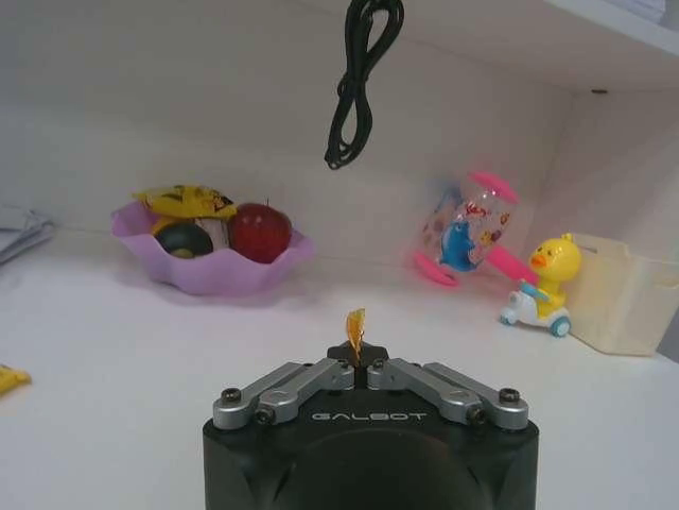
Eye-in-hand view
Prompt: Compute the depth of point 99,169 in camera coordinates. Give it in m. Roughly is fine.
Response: 0.52 m

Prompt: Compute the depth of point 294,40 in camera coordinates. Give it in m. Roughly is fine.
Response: 0.53 m

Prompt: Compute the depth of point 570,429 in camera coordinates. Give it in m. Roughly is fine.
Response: 0.33 m

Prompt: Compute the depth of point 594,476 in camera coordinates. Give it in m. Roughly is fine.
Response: 0.28 m

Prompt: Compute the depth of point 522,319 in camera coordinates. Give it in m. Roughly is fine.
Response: 0.51 m

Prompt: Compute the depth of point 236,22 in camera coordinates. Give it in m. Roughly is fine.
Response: 0.51 m

